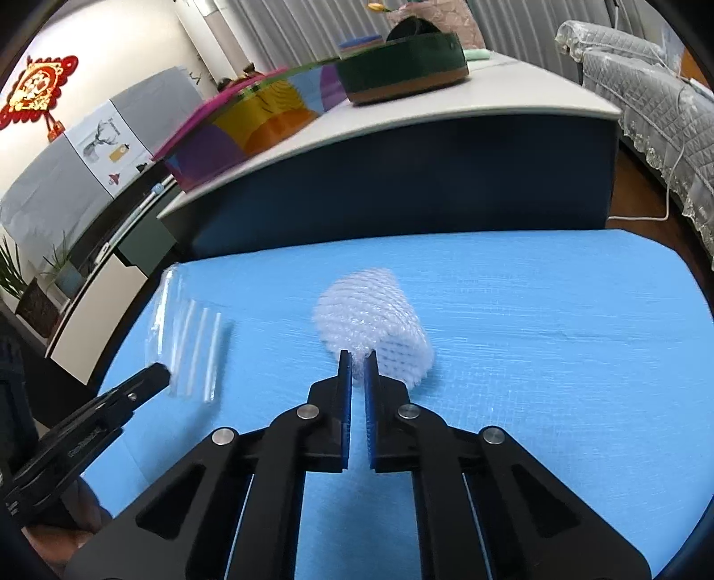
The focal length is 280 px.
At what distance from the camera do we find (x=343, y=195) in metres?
0.224

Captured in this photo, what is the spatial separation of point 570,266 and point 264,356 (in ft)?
0.778

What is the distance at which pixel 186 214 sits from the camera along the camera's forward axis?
0.327 meters

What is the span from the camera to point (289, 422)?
2.84 inches

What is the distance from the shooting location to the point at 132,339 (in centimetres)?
32.0

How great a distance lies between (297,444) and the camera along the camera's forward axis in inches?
2.54

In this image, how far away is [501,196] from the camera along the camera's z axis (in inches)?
6.76

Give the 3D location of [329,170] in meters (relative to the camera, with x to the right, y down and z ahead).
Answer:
(-0.022, -0.101, 0.209)

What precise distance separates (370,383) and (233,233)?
30.0cm

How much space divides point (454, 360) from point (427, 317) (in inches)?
1.39

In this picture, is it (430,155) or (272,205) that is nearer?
(430,155)

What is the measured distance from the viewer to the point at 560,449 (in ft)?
0.291

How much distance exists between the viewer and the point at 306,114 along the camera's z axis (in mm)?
265

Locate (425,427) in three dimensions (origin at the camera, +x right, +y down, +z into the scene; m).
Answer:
(0.020, 0.038, 0.070)

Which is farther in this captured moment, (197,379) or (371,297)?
(197,379)

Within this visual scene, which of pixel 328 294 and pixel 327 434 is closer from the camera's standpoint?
pixel 327 434

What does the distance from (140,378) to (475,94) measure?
12.44 inches

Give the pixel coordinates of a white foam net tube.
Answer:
[371, 321]
